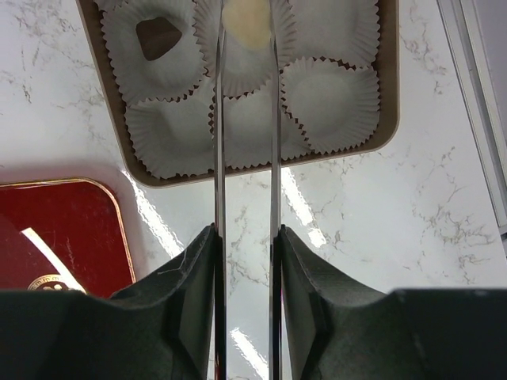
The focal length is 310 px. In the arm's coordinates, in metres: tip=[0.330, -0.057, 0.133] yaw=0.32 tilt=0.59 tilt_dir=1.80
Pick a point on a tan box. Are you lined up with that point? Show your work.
Tan box: at (386, 63)
Where the gripper would land: (240, 176)
Gap right in the image: about 0.098 m
Gap up in the image: about 0.087 m
Image right, in the arm's axes = (cos(yaw), sin(yaw)) = (cos(0.32), sin(0.32)) = (0.949, 0.315)
Image up, in the arm's axes = (-sin(yaw), cos(yaw)) = (-0.315, 0.949)
Move = gap right * image right + gap up * image up = 0.098 * (0.949, 0.315) + 0.087 * (-0.315, 0.949) = (0.066, 0.113) m
Goal = tip + move = (0.330, -0.057) + (0.066, 0.113) = (0.396, 0.056) m
Distance to move = sqrt(0.066^2 + 0.113^2) = 0.131 m
Lined up (within 0.02 m)? 0.131 >= 0.02, so no
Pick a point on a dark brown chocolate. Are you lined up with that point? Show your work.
Dark brown chocolate: at (159, 36)
Where the gripper would land: (240, 176)
Gap right in the image: about -0.054 m
Gap up in the image: about 0.105 m
Image right, in the arm's axes = (cos(yaw), sin(yaw)) = (cos(0.32), sin(0.32)) = (0.949, 0.315)
Image up, in the arm's axes = (-sin(yaw), cos(yaw)) = (-0.315, 0.949)
Move = gap right * image right + gap up * image up = -0.054 * (0.949, 0.315) + 0.105 * (-0.315, 0.949) = (-0.084, 0.083) m
Goal = tip + move = (0.330, -0.057) + (-0.084, 0.083) = (0.246, 0.026) m
Distance to move = sqrt((-0.084)^2 + 0.083^2) = 0.118 m
Lined up (within 0.02 m)? 0.118 >= 0.02, so no
